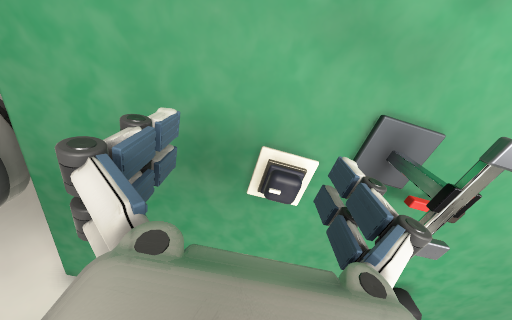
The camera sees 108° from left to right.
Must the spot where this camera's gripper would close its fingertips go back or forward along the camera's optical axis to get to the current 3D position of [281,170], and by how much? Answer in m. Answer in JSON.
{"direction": "forward", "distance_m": 0.164}

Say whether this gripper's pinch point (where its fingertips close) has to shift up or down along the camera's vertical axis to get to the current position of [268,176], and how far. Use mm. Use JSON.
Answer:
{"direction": "down", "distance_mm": 27}

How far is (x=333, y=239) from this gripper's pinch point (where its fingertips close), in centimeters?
7.8

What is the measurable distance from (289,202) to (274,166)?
67 millimetres

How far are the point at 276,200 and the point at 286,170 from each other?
53 mm

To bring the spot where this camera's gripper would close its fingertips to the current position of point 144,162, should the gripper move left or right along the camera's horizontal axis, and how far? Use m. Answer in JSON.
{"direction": "left", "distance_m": 0.057}

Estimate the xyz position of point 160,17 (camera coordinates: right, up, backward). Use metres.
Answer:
(-0.120, 0.180, -0.237)

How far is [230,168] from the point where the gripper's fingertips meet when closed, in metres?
0.199

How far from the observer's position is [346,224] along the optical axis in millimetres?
121

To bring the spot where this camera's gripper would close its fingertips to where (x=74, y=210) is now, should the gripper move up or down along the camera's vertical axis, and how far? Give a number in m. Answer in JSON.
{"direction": "down", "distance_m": 0.020}

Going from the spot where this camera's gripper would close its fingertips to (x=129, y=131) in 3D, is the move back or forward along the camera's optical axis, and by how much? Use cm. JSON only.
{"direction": "back", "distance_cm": 5.9}

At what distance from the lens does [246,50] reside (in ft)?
0.826

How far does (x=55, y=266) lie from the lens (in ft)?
1.765

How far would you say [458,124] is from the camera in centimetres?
29.1

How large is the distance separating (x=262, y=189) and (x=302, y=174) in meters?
0.074

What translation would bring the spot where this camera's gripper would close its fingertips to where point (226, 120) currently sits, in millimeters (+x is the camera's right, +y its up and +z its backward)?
(-46, 64, -150)

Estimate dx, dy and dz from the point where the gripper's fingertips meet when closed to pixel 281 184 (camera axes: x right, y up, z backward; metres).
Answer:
(0.041, -0.038, -0.151)

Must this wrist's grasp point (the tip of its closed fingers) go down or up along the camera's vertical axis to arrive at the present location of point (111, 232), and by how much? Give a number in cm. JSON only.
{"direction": "down", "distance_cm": 1.9}

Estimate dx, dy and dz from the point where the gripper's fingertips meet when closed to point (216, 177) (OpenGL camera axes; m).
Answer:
(-0.073, -0.032, -0.204)

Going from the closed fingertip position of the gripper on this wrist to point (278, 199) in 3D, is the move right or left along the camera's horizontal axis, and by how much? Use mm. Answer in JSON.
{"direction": "right", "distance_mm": 38}
